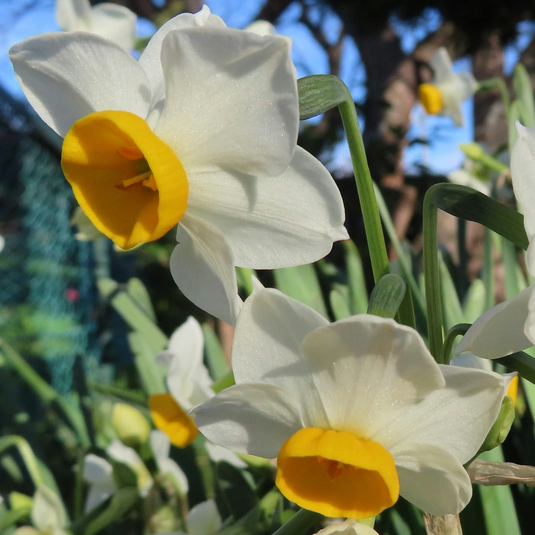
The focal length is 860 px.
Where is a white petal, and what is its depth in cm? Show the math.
Pixel: (273, 212)
Endpoints: (188, 203), (343, 220)
Apparent size = √((343 − 188)² + (220 − 203)²) = 156 px
Actual size ≈ 2.1 cm
Distance from the camera = focal length × actual size ÷ apparent size = 860 × 2.1 ÷ 156 = 11.6 cm
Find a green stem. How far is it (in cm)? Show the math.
Pixel: (364, 188)
Endpoints: (338, 78), (381, 276)
Apparent size = √((381 − 338)² + (276 − 78)²) = 203 px
Actual size ≈ 2.7 cm
Distance from the camera = focal length × actual size ÷ apparent size = 860 × 2.7 ÷ 203 = 11.4 cm
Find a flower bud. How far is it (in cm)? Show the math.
Pixel: (130, 425)
Endpoints: (115, 403), (142, 443)
Apparent size = √((142 − 115)² + (443 − 403)²) = 48 px
Actual size ≈ 1.1 cm
Distance from the camera = focal length × actual size ÷ apparent size = 860 × 1.1 ÷ 48 = 19.7 cm
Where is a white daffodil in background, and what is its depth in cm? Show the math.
Pixel: (189, 148)
Endpoints: (39, 36), (322, 255)
Apparent size = √((322 − 39)² + (255 − 36)²) = 358 px
Actual size ≈ 4.8 cm
Distance from the camera = focal length × actual size ÷ apparent size = 860 × 4.8 ÷ 358 = 11.5 cm
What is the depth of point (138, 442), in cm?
20.1
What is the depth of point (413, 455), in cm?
10.8
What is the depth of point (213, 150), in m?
0.12
